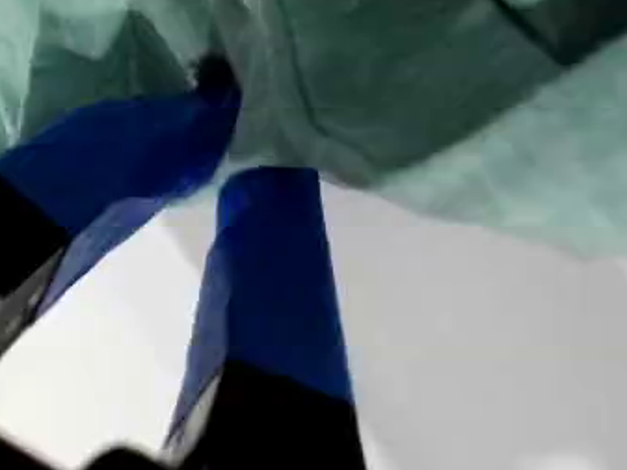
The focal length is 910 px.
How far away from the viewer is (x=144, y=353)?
204mm

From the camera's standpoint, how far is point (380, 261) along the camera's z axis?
0.160 m

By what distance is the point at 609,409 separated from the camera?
0.151 meters

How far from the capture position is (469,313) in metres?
0.156

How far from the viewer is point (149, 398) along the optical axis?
0.209 m

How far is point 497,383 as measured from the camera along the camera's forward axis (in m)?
0.160

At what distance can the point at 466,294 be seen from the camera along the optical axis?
15.5cm

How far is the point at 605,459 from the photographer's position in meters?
0.156
